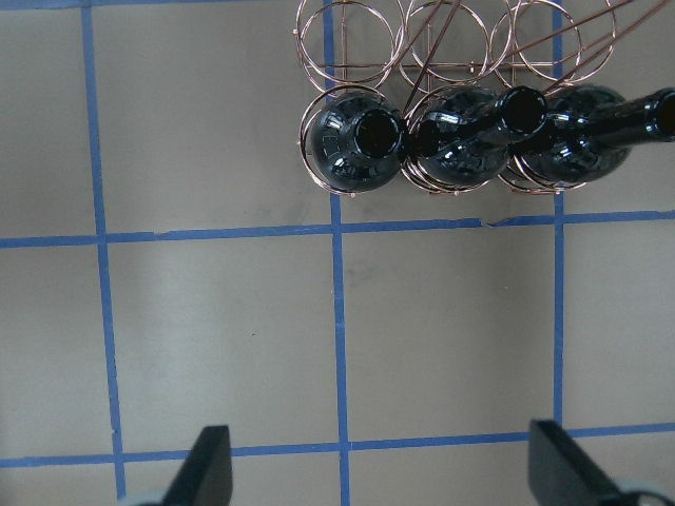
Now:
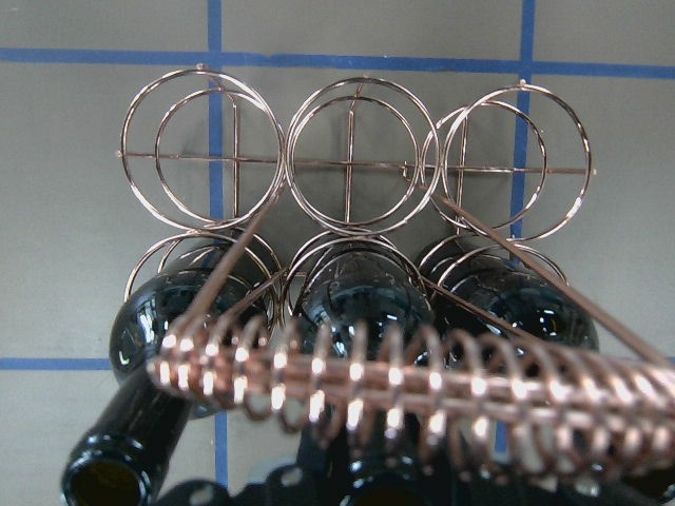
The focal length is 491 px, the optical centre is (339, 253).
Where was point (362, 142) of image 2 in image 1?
[437, 49]
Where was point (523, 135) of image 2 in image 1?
[558, 37]
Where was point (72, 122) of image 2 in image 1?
[223, 45]
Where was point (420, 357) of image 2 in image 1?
hidden
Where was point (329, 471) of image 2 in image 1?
on the gripper
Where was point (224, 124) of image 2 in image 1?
[334, 41]
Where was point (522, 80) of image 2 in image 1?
out of view
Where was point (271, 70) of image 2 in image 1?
out of view
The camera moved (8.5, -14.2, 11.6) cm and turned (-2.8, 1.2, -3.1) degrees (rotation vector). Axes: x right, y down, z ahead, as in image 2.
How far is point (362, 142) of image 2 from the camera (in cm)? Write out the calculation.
Match in image 1: (437, 49)
Lens distortion: small
Corrected for the turn = (437, 49) rotated by (2.8, -1.2, 3.1) degrees = (440, 27)
Disparity in y = 27 - 142 = -115 px
Pixels from centre = 27 - 253 = -226 px
Depth = (focal length * move down - pixels from centre * move ahead) / disparity = (491 * (-14.2) - (-226) * 11.6) / (-115) = (-6972.2 - (-2621.6)) / (-115) = -4350.6 / (-115) = 37.8 cm
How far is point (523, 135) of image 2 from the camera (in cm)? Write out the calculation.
Match in image 1: (558, 37)
Lens distortion: small
Corrected for the turn = (558, 37) rotated by (2.8, -1.2, 3.1) degrees = (563, 22)
Disparity in y = 22 - 135 = -113 px
Pixels from centre = 22 - 253 = -231 px
Depth = (focal length * move down - pixels from centre * move ahead) / disparity = (491 * (-14.2) - (-231) * 11.6) / (-113) = (-6972.2 - (-2679.6)) / (-113) = -4292.6 / (-113) = 38.0 cm
